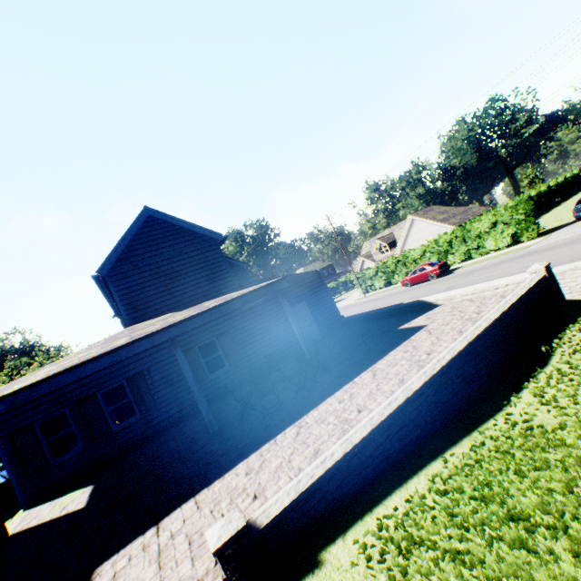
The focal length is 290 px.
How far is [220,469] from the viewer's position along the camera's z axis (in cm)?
625

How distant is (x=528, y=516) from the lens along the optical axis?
117 inches

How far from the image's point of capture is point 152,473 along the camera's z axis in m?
7.81

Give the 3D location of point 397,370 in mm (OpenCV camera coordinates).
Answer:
(2588, 1949, 7047)

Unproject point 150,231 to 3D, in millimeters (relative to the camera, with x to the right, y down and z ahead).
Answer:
(-6548, -2776, 13562)

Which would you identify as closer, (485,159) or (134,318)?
(134,318)

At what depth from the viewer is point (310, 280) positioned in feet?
55.0

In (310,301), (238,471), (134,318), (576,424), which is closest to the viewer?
(576,424)

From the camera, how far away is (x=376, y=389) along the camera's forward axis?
21.5 ft

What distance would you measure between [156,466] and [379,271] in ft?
112

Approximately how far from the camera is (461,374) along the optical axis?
583 centimetres

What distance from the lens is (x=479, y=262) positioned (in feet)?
80.0

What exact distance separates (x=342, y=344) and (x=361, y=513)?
8.39m

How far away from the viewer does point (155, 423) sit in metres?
11.9

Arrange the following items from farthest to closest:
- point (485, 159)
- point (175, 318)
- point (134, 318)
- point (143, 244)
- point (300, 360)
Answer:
point (485, 159), point (143, 244), point (134, 318), point (175, 318), point (300, 360)

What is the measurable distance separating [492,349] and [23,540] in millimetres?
12415

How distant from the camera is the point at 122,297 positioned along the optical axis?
490 inches

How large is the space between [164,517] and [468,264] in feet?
92.8

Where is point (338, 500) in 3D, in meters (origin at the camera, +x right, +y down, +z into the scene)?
(0.68, 3.00, 4.14)

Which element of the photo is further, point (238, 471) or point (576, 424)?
point (238, 471)

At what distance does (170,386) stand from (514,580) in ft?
40.7

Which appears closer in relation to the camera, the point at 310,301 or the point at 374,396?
the point at 374,396

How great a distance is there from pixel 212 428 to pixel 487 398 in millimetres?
7025
